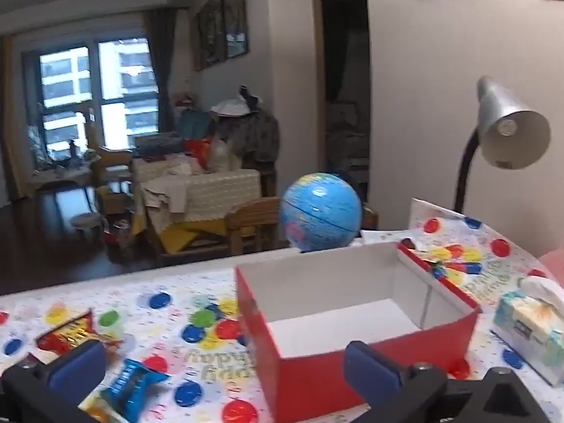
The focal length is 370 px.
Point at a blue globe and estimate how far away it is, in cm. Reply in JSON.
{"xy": [320, 208], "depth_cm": 54.7}
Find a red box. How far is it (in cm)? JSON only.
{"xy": [304, 308], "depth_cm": 57.4}
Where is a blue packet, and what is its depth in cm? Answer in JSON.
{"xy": [126, 394], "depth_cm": 40.5}
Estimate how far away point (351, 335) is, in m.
0.525
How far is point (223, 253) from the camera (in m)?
2.383
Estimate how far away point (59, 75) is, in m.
4.134
